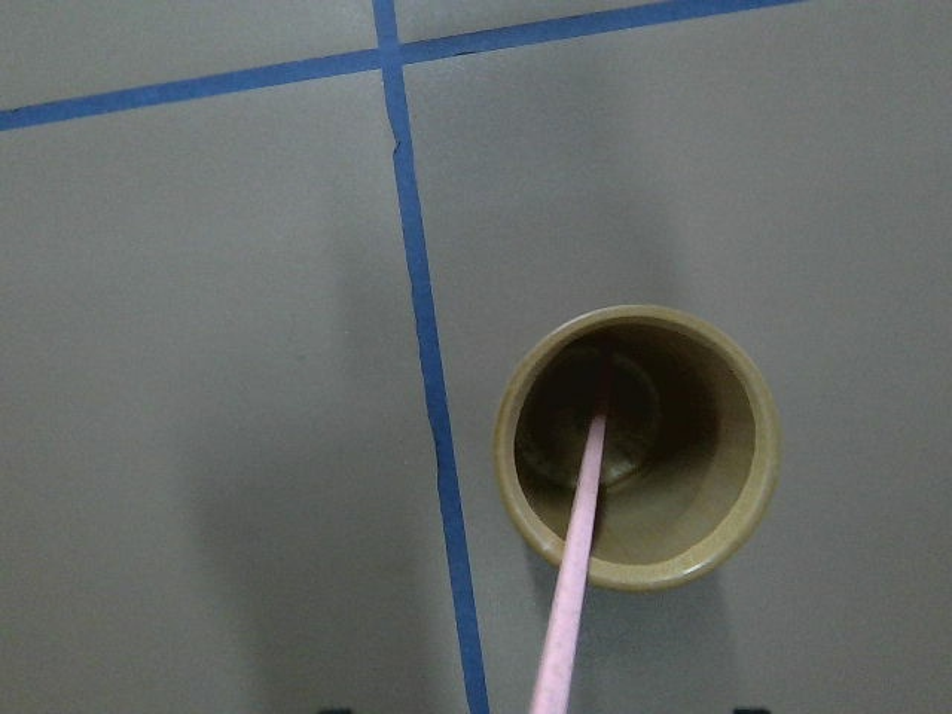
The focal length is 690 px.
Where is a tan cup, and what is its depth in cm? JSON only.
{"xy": [702, 484], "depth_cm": 23.8}
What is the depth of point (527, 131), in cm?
32.6
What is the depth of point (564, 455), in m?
0.31
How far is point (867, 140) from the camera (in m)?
0.32
